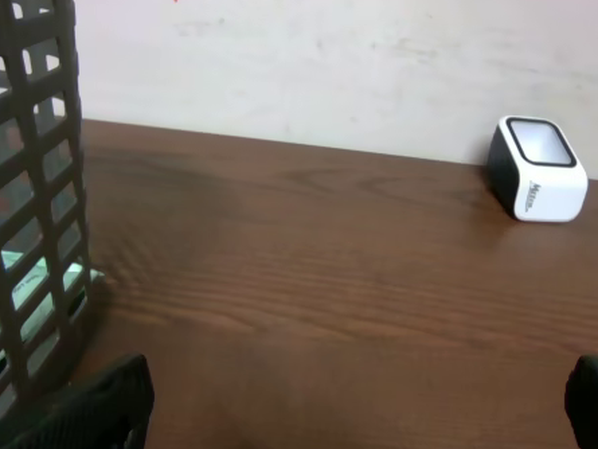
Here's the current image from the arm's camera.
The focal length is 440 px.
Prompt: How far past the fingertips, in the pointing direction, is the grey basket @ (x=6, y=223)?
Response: 3.3 in

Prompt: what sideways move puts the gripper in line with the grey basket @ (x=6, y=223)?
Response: 5.4 in left

